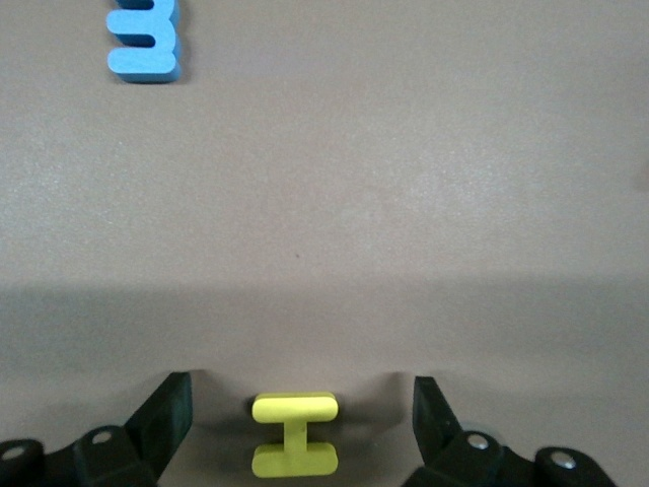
[INFO] EE vertical move in image to aim at the chunky teal foam-like toy letter: Up
[INFO] the chunky teal foam-like toy letter left-right relation to gripper: Left
